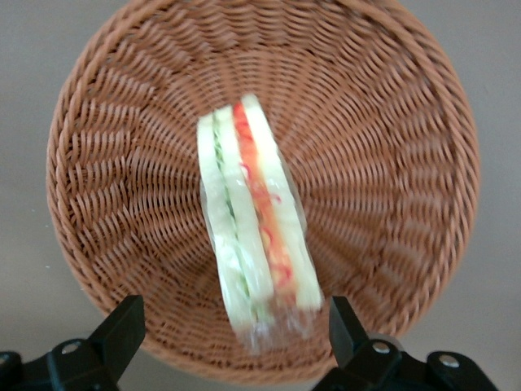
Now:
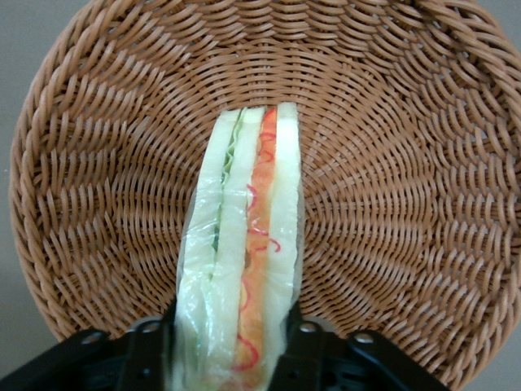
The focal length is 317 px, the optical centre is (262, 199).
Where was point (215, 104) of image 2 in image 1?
[185, 119]
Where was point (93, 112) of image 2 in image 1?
[96, 157]
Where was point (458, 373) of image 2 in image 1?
[444, 262]
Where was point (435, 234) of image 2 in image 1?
[397, 161]
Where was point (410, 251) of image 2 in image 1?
[381, 182]
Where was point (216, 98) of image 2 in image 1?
[184, 114]
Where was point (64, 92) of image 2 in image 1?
[71, 148]
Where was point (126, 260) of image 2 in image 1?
[159, 265]
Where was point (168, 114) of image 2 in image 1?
[152, 139]
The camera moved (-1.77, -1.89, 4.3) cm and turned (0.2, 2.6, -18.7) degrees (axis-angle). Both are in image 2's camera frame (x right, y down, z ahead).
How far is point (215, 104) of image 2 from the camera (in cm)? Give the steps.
Match in image 1: (185, 119)
Lens distortion: small
Corrected for the turn = (185, 119) rotated by (-0.2, -2.6, 18.7) degrees = (200, 96)
Parallax in x = 200 - 215 = -15 px
Pixels from centre = 200 - 262 = -62 px
Depth = (focal length × move right - pixels from centre × move ahead) / parallax = (317 × (-1.77) - (-62) × 4.3) / (-15) = (-561.09 - (-266.6)) / (-15) = -294.49 / (-15) = 19.6 cm
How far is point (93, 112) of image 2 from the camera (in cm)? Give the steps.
Match in image 1: (96, 157)
Lens distortion: small
Corrected for the turn = (96, 157) rotated by (-0.2, -2.6, 18.7) degrees = (100, 103)
Parallax in y = 103 - 112 = -9 px, too small to triangulate
Estimated depth ≈ 17.7 cm
